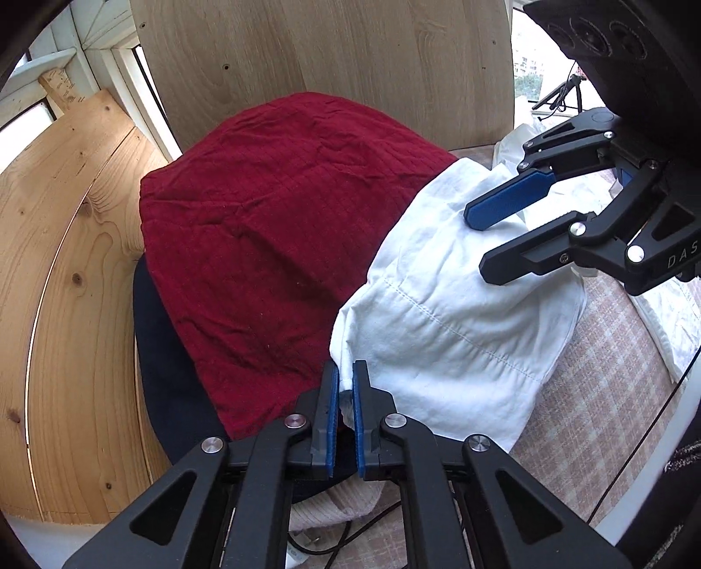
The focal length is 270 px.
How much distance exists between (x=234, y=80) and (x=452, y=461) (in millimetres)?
360

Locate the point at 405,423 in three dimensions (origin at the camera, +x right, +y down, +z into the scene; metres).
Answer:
(0.018, 0.039, 0.076)

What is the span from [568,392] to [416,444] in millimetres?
226

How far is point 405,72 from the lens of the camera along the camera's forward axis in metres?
0.262

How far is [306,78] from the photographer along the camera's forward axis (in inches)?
9.33

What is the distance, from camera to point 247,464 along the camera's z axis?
6.2 cm

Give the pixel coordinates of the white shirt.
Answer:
(456, 315)

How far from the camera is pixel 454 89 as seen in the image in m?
0.295

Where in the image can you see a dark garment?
(164, 358)

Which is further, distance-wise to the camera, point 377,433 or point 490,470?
point 377,433

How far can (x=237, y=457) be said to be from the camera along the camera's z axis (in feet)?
0.210

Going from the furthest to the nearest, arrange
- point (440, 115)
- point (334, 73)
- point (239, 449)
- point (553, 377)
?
point (440, 115) > point (334, 73) > point (553, 377) > point (239, 449)

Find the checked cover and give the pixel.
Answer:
(604, 394)

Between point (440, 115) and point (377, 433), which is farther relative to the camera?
point (440, 115)

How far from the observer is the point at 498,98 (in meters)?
0.320

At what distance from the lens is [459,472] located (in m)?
0.061

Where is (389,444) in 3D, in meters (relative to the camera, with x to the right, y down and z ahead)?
(0.013, 0.044, 0.071)

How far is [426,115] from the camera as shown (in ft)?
1.046

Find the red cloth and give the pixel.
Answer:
(271,244)

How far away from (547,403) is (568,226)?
17.3cm
